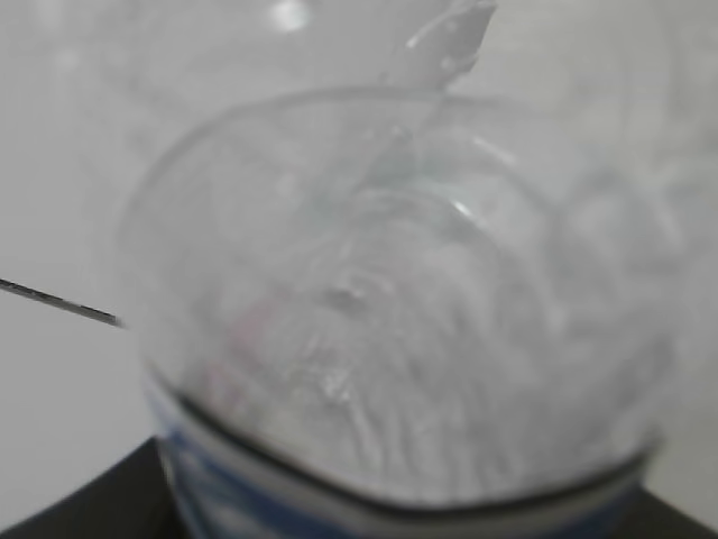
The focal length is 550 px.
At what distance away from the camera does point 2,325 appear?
0.36 metres

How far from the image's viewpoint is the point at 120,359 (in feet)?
1.27

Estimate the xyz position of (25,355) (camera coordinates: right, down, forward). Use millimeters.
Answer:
(-221, 69, 368)

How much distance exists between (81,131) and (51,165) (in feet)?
0.10

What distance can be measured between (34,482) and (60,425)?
0.04 metres

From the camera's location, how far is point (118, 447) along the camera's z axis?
15.36 inches

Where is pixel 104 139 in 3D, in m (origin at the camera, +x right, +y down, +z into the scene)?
(-0.165, -0.072, 0.362)

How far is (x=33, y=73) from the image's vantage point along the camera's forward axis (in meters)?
0.37

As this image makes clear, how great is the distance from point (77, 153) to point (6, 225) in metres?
0.07

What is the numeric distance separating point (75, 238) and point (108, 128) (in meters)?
0.08

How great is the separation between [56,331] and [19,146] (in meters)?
0.12

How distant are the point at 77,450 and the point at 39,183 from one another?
7.20 inches

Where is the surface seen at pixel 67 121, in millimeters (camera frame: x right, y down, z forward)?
(-193, -86, 370)

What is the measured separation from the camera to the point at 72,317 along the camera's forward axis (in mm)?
376

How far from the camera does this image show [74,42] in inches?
14.42

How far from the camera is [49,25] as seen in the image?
36.7cm

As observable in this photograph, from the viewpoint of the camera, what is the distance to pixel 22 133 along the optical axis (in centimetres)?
36.5

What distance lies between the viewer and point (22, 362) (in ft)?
1.21
